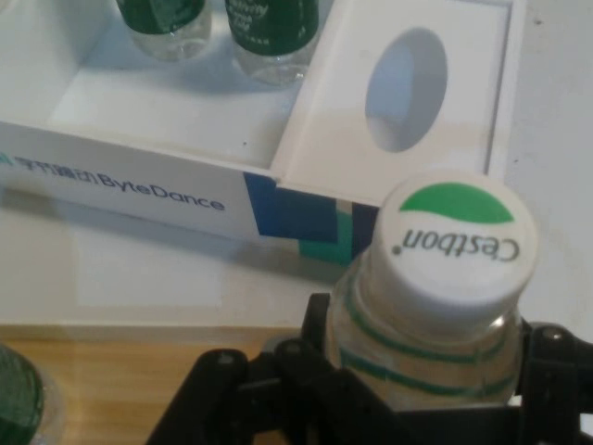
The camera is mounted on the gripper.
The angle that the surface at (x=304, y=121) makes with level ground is 26 degrees.
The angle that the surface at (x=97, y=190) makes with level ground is 90 degrees.
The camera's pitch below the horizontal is 60 degrees.
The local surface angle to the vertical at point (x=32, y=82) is 1 degree.
